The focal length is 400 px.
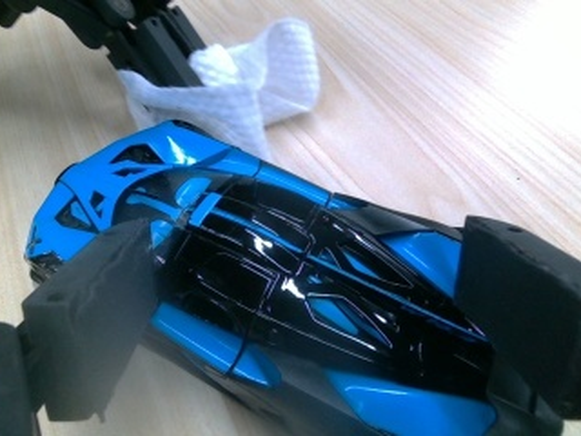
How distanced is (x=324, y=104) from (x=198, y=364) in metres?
0.130

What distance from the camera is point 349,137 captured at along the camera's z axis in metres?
0.172

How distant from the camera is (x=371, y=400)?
0.086 metres

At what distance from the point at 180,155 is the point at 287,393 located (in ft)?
0.267

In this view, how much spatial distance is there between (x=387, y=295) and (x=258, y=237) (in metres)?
0.034

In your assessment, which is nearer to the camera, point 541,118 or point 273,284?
point 273,284

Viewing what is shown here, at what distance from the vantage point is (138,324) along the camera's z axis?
8.0 centimetres

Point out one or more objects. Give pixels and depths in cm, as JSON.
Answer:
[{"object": "bunched white wipe", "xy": [235, 86], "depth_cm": 13.2}]

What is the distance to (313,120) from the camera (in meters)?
0.177

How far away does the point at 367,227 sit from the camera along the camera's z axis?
0.362 feet

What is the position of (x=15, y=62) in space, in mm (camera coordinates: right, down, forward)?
(-143, -81, 195)

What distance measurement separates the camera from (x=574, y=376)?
0.196 ft

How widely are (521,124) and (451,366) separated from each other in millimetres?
134

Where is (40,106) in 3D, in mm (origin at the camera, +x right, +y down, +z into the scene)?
(-116, -52, 177)

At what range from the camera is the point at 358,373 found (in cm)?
9.0

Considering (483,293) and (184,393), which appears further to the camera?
(184,393)

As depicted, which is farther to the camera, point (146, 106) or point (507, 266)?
point (146, 106)

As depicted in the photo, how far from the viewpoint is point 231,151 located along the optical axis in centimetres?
13.1
